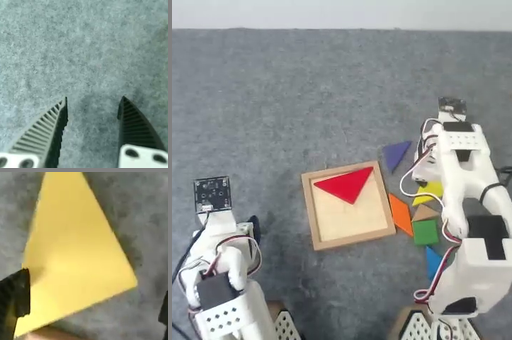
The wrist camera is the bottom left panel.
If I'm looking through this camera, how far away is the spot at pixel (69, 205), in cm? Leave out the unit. 11.8
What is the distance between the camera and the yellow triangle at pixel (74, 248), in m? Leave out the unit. 0.128
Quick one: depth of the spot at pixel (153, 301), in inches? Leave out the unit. 5.8
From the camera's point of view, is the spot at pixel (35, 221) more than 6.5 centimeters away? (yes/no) yes
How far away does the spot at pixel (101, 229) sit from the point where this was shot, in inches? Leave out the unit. 4.9
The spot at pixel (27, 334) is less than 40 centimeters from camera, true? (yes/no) yes
